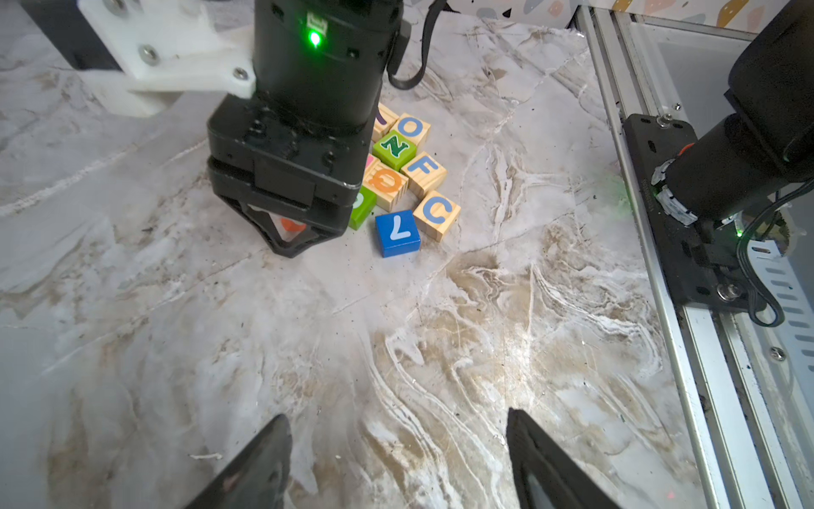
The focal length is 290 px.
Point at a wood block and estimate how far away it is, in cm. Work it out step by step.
Pixel: (425, 172)
Edge pixels: (408, 185), (438, 163)
Size in the image = sqrt((438 - 408)**2 + (185 - 163)**2) = 37 px
Real size ~ 3.3 cm
Depth = focal length * real size / size in the image = 290 * 3.3 / 37 = 25.9 cm
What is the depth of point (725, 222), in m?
0.245
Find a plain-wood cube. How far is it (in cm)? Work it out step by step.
Pixel: (411, 128)
Edge pixels: (398, 119), (426, 138)
Size in the image = sqrt((426 - 398)**2 + (138 - 119)**2) = 34 px
Real size ~ 3.3 cm
Depth = focal length * real size / size in the image = 290 * 3.3 / 34 = 28.1 cm
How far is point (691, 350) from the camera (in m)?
0.218
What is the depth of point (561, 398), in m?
0.196
